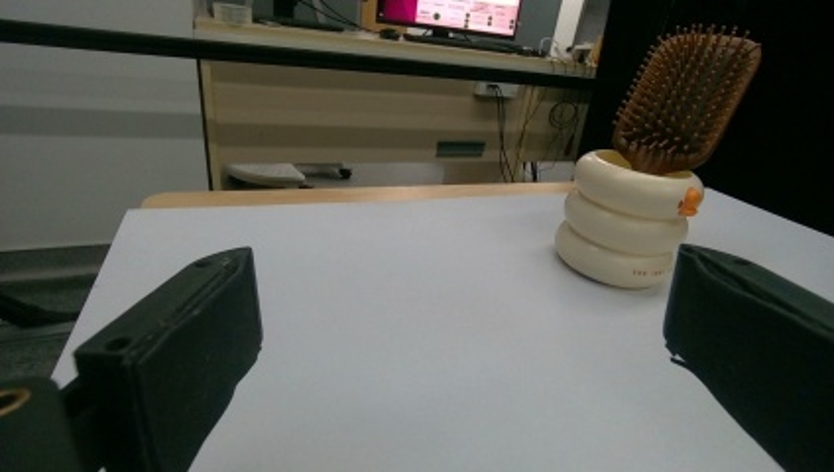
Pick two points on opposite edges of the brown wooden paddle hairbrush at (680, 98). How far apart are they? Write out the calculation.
True size ~ 8.0 cm
Edges: (638, 76), (727, 122)
Size in pixels = sqrt((727 - 638)**2 + (122 - 76)**2) = 100 px
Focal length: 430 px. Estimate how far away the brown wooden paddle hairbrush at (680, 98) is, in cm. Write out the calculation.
Depth = focal length * true size / size in pixels = 430 * 8.0 / 100 = 34.4 cm
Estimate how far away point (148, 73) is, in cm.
114.1
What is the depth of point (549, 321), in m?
0.306
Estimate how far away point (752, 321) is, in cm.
6.9
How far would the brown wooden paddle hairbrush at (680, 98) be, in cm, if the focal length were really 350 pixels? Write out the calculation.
Depth = focal length * true size / size in pixels = 350 * 8.0 / 100 = 28.0 cm
